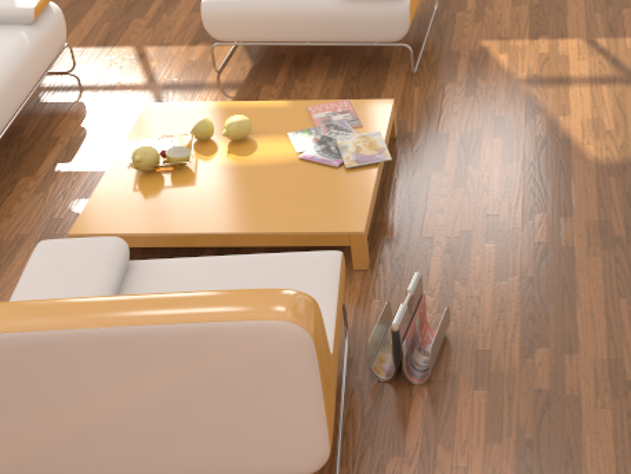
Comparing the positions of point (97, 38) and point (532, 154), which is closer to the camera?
point (532, 154)

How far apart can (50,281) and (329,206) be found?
1.09 m

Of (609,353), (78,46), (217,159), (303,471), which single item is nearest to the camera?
(303,471)

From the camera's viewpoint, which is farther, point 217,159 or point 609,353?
point 217,159

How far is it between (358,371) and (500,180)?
122 centimetres

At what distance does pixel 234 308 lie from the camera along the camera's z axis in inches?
112

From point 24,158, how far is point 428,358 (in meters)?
2.17

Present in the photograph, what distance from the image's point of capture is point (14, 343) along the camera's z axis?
288cm

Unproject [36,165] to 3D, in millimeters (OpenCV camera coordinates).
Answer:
(-1090, -277, 5040)

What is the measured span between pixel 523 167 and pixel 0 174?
6.70 ft

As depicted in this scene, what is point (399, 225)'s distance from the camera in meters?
4.36

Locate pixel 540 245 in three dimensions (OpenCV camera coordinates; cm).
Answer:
(77, 3, 415)

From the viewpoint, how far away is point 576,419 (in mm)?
3364

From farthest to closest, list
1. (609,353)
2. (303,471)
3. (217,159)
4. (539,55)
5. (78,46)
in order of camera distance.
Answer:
(78,46)
(539,55)
(217,159)
(609,353)
(303,471)

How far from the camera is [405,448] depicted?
3.35 meters

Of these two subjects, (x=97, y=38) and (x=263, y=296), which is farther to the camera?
(x=97, y=38)

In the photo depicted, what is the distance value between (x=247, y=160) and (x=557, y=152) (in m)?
1.18

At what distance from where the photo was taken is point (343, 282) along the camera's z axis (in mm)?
3573

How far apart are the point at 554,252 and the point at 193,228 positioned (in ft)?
3.99

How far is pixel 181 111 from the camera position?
4976mm

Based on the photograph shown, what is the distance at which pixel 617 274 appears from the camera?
3.95 m

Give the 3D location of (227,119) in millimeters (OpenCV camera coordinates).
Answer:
(-336, -452, 4874)

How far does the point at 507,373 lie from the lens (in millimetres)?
3576
